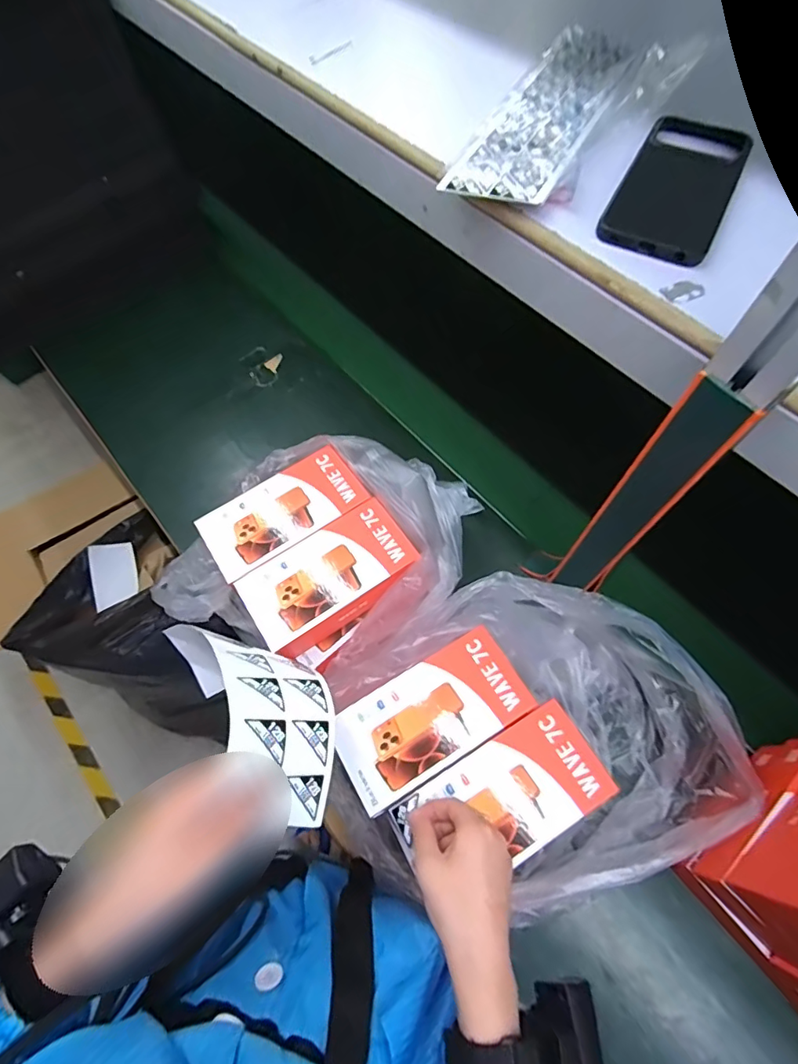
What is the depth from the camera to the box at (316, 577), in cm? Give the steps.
Opposite edges: (260, 632), (407, 537)
True size across the view ≈ 19.2 cm
Apparent size = √((407 - 260)² + (632 - 537)²) = 175 px
Focal length ≈ 500 px
Distance from the camera = focal length × true size / apparent size = 500 × 19.2 / 175 = 54.9 cm
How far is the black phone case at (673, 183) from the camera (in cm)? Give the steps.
Opposite edges: (702, 123), (646, 256)
True size across the view ≈ 11.1 cm
Apparent size = √((702 - 646)² + (256 - 123)²) = 144 px
Distance from the camera = focal length × true size / apparent size = 500 × 11.1 / 144 = 38.5 cm
